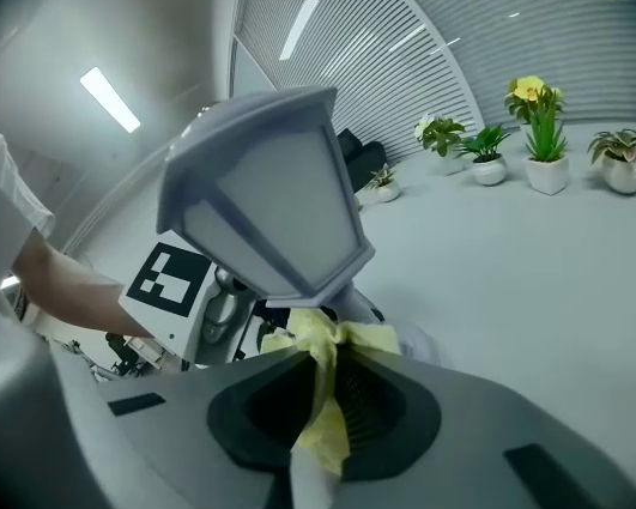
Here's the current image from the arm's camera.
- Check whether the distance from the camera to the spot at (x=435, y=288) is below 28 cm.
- yes
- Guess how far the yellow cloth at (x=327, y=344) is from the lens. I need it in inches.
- around 3.2 in
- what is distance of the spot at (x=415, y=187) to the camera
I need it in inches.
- around 16.2 in
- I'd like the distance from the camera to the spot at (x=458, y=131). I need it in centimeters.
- around 29.6 cm
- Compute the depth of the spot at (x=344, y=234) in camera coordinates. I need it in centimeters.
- around 7.5 cm
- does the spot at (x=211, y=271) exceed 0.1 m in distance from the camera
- yes
